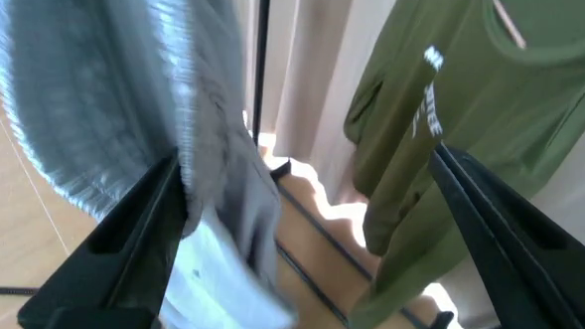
Estimate the camera's range to the surface at (64, 248).
A: 29cm B: 54cm C: 102cm
Answer:
C
Looking at this photo, what's the depth of the surface at (290, 193)?
A: 117cm B: 60cm C: 230cm
Answer:
A
What's the 3D distance the surface at (41, 259) to the surface at (57, 229)?
A: 6cm B: 20cm C: 11cm D: 38cm
Answer:
C
Estimate the camera's range to the surface at (299, 169).
A: 67cm B: 121cm
Answer:
B
What's the depth of the surface at (265, 80) in this frame?
A: 103cm B: 176cm
Answer:
A
Range to the surface at (5, 172)?
A: 318cm B: 193cm C: 526cm D: 117cm
Answer:
D
